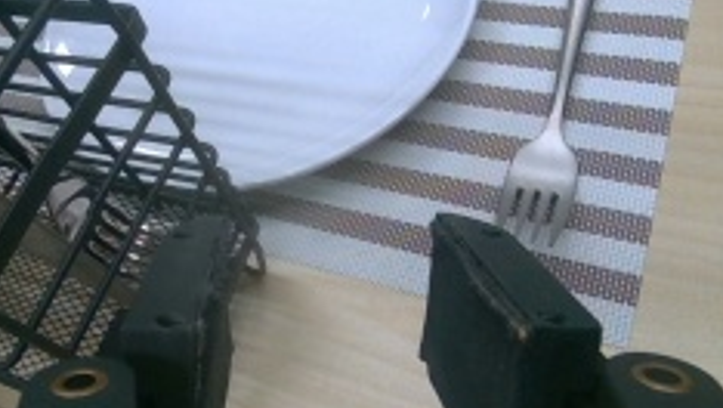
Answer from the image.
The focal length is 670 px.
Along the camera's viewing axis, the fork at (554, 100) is 26 centimetres out.
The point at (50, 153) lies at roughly 12 centimetres from the camera.
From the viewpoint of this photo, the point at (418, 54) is 28 centimetres away.
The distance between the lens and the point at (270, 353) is 23 centimetres.
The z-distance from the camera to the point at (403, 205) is 26 centimetres.
